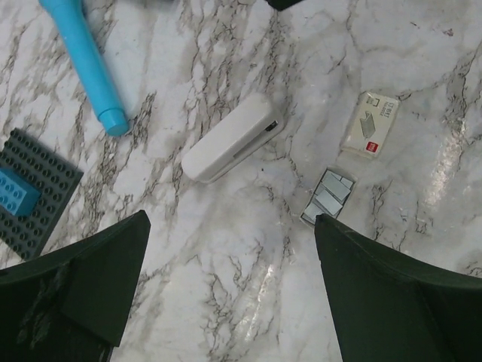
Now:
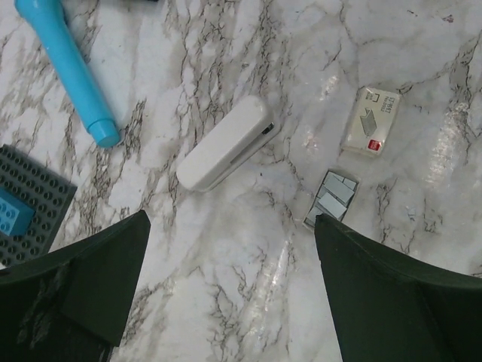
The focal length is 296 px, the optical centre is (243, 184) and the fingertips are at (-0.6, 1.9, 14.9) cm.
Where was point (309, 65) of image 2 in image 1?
[315, 68]
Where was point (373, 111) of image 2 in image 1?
[372, 114]
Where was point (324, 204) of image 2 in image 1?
[321, 201]
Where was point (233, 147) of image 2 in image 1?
[236, 141]
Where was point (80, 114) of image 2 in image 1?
[92, 102]
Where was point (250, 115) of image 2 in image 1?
[255, 111]
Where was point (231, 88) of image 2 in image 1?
[239, 86]
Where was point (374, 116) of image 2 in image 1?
[373, 119]
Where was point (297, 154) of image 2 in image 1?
[298, 152]
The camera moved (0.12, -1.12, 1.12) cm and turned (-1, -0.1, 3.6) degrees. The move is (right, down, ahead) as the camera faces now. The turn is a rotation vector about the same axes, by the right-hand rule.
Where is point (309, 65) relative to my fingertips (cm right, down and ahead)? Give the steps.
Match in image 1: (315, 68)
Lens distortion: small
Corrected for the turn = (315, 68) rotated by (1, 0.1, -3.6) degrees = (308, 58)
Disparity in y = 58 - 65 = -7 px, too small to triangulate
Depth by eye ≈ 28.1 cm
Right of the camera ≈ 6.4 cm
Down from the camera ≈ -11.4 cm
From the fingertips = (right, down, depth) - fingertips = (6.4, -11.4, 28.1) - (-0.6, 1.9, 14.9) = (7.0, -13.3, 13.2) cm
Between the fingers? no
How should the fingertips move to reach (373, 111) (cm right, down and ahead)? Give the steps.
Match in image 1: (372, 114)
Lens distortion: small, but there's too little parallax to triangulate reliably
Depth by eye ≈ 24.6 cm
Right of the camera = (x - centre x) × depth / focal length = (373 - 243) × 24.6 / 296 = 10.8 cm
Down from the camera = (y - centre y) × depth / focal length = (111 - 184) × 24.6 / 296 = -6.1 cm
From the fingertips = (right, down, depth) - fingertips = (10.8, -6.1, 24.6) - (-0.6, 1.9, 14.9) = (11.4, -8.0, 9.7) cm
Between the fingers? no
